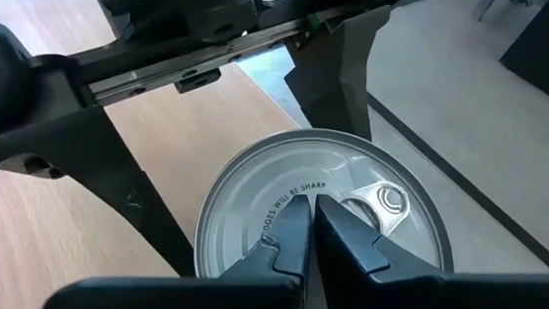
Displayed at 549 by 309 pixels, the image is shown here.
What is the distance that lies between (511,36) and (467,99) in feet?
3.03

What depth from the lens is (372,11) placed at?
0.14m

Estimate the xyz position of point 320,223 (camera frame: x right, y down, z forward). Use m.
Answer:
(0.013, 0.020, 0.091)

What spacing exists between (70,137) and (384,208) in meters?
0.10

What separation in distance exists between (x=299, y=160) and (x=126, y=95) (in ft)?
0.21

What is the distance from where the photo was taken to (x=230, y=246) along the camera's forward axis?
0.334 feet

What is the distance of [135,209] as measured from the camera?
0.331 ft

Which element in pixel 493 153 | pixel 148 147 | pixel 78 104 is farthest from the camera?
pixel 493 153

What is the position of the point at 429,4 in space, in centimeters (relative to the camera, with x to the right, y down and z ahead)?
(119.7, -116.1, 243.3)

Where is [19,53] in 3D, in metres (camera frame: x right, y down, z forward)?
(-0.065, -0.026, 0.084)

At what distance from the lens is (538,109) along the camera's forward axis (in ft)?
5.92

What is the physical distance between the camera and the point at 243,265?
2.41 inches

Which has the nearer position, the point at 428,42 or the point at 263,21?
the point at 263,21

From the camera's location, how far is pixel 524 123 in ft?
5.65

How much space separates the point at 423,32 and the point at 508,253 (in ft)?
5.06

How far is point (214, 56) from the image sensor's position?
0.12 meters

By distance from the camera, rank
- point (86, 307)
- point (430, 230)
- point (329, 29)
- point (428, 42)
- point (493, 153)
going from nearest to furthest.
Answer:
point (86, 307) < point (430, 230) < point (329, 29) < point (493, 153) < point (428, 42)

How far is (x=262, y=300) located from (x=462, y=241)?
58.78 inches

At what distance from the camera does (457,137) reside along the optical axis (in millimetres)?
1614

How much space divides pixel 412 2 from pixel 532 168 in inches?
60.45

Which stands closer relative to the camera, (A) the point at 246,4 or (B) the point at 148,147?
(A) the point at 246,4

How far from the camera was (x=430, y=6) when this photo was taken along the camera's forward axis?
2413 millimetres

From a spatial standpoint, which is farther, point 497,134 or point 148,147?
point 497,134
